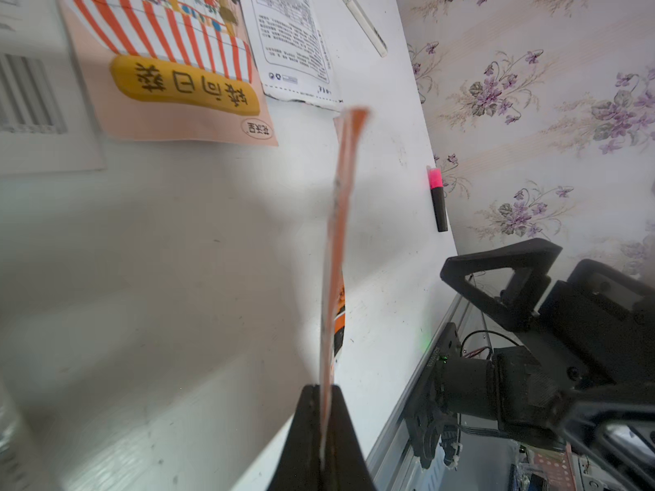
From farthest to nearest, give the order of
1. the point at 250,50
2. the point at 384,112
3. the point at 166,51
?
1. the point at 384,112
2. the point at 250,50
3. the point at 166,51

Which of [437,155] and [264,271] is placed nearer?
[264,271]

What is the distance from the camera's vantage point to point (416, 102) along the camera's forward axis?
506 mm

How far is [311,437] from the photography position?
0.225 feet

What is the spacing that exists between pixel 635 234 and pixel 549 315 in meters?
0.473

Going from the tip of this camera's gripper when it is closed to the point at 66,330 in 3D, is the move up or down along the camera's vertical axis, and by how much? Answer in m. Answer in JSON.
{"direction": "up", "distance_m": 0.018}

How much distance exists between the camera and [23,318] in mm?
100

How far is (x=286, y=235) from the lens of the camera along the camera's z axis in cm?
20.6

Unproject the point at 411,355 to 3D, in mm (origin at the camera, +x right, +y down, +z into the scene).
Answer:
(102, 125, 337)

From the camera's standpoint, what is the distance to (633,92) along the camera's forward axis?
442 mm

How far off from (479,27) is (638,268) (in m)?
0.500

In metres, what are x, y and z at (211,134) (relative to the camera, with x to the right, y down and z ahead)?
(-0.072, -0.065, 0.169)

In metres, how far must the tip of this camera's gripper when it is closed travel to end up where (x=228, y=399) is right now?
0.087

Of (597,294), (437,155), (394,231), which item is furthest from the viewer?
(437,155)

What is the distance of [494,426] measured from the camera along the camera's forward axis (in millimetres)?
333

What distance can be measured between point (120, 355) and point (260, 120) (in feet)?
0.527

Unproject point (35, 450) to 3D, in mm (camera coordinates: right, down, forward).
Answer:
(-104, 69, 98)

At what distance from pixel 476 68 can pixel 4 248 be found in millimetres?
685

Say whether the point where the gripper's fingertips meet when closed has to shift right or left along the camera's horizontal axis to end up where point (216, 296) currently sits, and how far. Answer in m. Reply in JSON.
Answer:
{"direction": "left", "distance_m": 0.063}

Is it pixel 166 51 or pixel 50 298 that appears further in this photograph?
pixel 166 51

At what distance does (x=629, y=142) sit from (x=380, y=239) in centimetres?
48.6

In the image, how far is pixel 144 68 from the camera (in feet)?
0.473

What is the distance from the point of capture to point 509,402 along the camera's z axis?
299 mm

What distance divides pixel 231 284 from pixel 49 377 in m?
0.082

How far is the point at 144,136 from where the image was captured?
5.52 inches

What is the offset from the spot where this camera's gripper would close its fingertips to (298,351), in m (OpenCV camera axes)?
(-0.021, 0.022, 0.103)

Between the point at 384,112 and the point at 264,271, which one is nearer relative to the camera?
the point at 264,271
